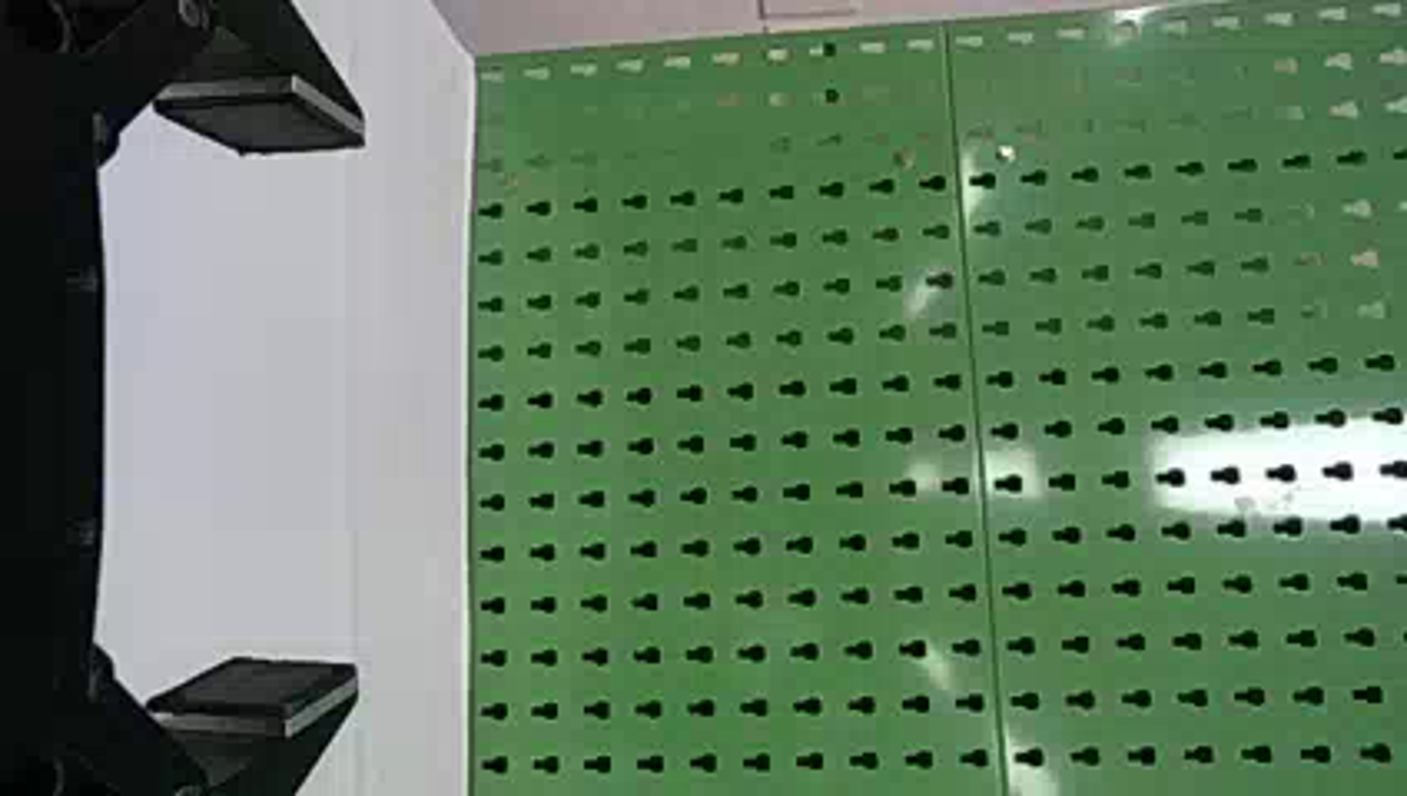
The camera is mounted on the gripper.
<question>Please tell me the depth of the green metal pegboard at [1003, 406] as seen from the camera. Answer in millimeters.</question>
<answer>The scene depth at the green metal pegboard at [1003, 406] is 692 millimetres.</answer>
